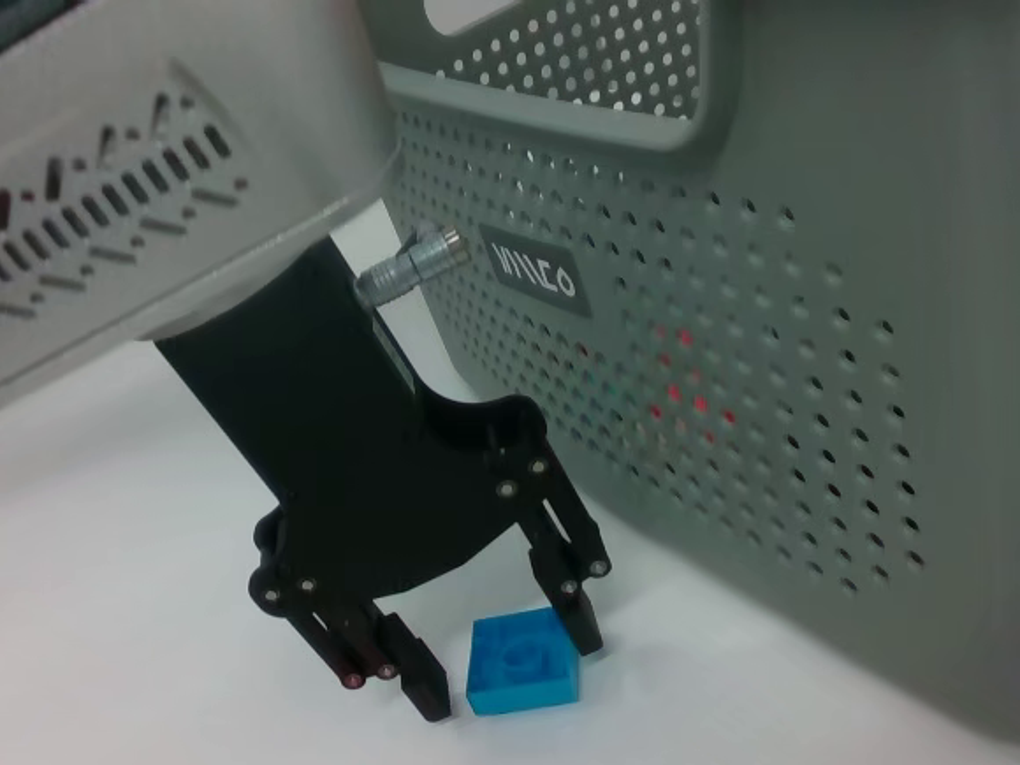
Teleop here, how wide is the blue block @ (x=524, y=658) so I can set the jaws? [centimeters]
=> 3.3 cm.
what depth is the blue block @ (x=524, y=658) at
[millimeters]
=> 319 mm.
